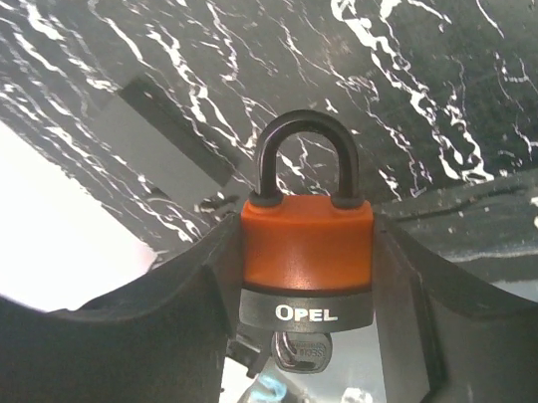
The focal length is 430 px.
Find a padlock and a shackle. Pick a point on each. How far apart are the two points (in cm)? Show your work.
Padlock: pixel (307, 233), depth: about 13.2 cm
Shackle: pixel (304, 119), depth: about 13.0 cm
Gap across the image: about 3.4 cm
Depth gap = 13.2 - 13.0 = 0.2 cm
Straight-line distance = sqrt(gap across the image^2 + depth gap^2) = sqrt(3.4^2 + 0.2^2) = 3.4 cm
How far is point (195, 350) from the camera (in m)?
0.082
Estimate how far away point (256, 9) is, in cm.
36.4
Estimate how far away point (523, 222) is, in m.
0.428
